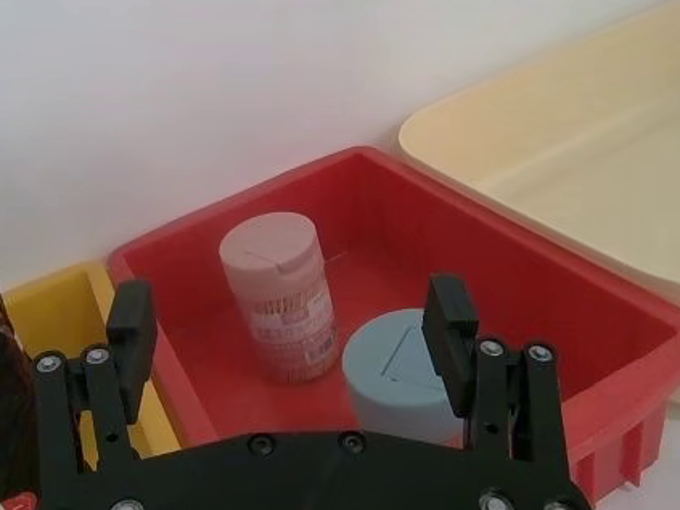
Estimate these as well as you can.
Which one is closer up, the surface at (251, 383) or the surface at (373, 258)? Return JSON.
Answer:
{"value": "surface at (251, 383)"}
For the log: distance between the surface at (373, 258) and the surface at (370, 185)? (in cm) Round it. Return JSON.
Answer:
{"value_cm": 5}
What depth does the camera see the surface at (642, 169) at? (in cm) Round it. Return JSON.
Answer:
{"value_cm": 47}
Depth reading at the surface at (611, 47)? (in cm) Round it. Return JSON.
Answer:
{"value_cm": 50}
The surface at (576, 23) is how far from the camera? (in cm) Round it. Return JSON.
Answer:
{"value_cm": 50}
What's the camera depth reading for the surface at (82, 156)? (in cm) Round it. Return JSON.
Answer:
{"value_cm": 33}
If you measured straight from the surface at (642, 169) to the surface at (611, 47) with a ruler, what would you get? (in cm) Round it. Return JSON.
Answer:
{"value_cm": 10}
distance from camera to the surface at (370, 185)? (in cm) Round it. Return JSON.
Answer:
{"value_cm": 41}
